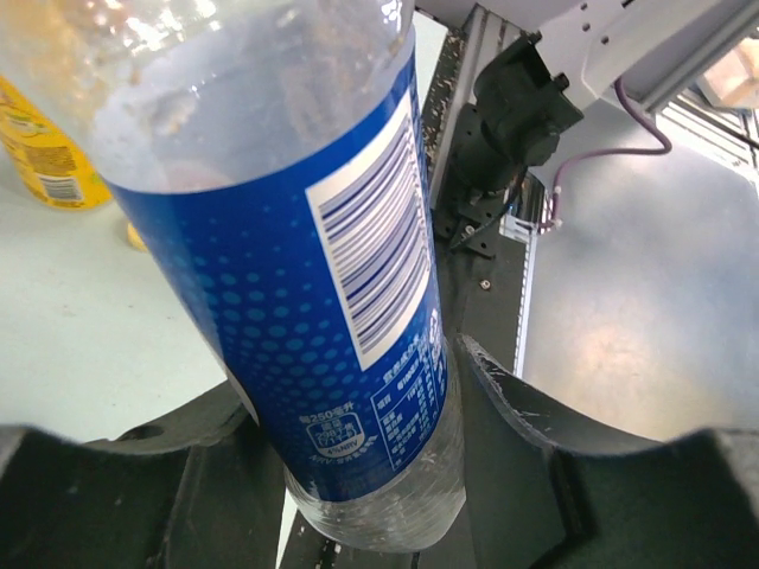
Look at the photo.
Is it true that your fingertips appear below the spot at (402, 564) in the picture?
No.
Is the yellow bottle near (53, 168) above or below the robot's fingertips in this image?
Above.
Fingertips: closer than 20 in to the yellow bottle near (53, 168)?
Yes
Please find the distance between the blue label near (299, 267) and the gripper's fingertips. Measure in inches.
3.5 in.
